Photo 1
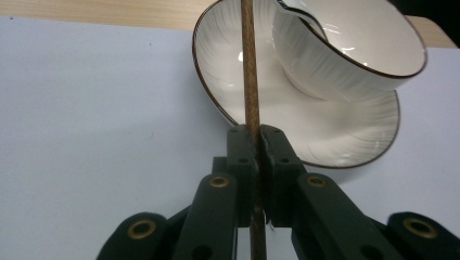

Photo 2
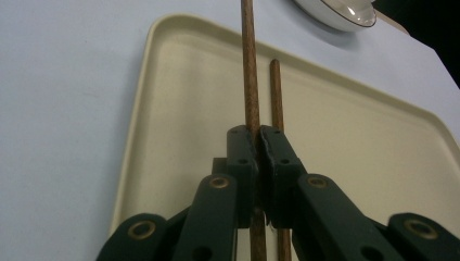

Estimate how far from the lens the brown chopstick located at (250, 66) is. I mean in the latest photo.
12.0 centimeters
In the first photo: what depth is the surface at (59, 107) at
15.4 centimeters
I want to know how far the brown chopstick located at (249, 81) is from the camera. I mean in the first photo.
11.6 centimeters
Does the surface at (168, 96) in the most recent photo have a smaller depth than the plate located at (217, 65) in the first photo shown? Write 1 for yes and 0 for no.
1
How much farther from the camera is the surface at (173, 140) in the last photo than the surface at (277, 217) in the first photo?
5.7 centimeters
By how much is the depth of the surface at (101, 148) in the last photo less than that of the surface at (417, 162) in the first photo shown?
10.2 centimeters
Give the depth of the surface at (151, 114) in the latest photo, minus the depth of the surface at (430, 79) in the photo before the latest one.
-15.8 centimeters
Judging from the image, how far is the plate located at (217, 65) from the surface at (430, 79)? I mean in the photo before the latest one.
27.9 centimeters
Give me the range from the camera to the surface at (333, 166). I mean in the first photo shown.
15.4 centimeters
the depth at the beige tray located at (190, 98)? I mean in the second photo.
15.1 centimeters
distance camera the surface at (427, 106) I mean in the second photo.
35.0 centimeters
